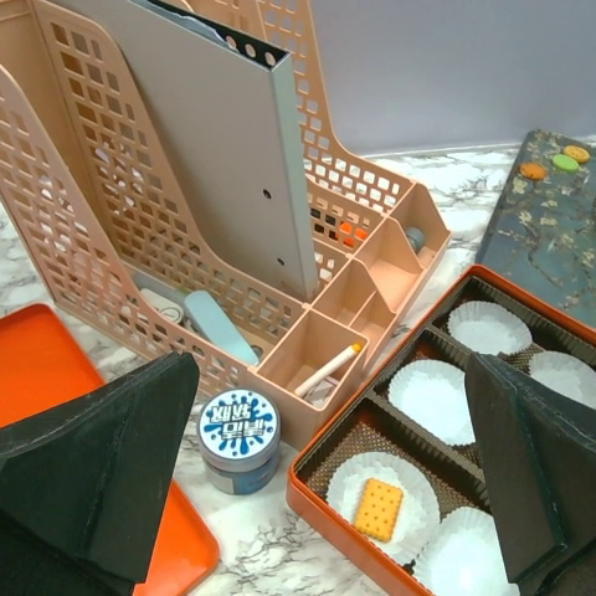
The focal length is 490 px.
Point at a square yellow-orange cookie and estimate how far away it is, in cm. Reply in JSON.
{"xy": [380, 502], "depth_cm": 40.6}
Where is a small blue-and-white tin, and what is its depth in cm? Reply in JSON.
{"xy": [240, 421], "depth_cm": 37.7}
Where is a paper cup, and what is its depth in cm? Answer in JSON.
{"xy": [419, 512], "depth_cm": 40.8}
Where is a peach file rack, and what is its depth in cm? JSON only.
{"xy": [46, 102], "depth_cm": 39.7}
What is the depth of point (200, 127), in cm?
34.9
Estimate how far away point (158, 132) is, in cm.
38.9
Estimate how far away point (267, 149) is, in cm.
31.9
